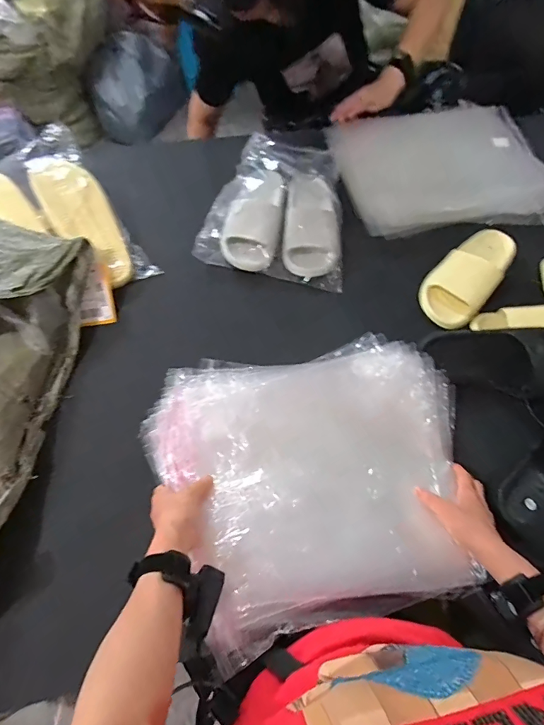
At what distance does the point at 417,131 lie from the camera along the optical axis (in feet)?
3.443

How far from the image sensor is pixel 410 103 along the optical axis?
42.82 inches

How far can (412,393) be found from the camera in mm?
589

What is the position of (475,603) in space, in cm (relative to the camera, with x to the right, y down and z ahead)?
(23.6, 28.2, 45.0)

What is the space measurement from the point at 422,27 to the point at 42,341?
47.56 inches

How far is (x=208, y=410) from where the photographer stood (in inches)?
22.26

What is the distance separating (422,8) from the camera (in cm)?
105.6

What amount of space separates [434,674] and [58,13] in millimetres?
2473

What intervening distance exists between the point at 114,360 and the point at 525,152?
1024 millimetres

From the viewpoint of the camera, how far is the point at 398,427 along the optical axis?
1.903 ft

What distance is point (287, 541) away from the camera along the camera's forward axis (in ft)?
1.672

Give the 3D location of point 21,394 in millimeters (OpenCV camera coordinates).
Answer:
(-361, 47, 577)

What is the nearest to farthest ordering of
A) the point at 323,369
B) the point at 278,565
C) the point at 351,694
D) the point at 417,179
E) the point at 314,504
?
the point at 351,694, the point at 278,565, the point at 314,504, the point at 323,369, the point at 417,179

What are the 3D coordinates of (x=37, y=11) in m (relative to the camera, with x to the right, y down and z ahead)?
(-0.947, -1.411, 1.707)

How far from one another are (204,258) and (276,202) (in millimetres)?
202

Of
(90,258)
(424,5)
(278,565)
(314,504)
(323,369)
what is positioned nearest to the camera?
(278,565)

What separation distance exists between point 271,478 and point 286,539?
3.21 inches

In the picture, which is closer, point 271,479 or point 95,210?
point 271,479

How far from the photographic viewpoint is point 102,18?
6.423ft

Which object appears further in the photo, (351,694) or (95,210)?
(95,210)

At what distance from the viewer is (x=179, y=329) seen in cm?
75.3

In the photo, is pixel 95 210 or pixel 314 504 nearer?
pixel 314 504

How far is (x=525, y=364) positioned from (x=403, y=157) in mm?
588
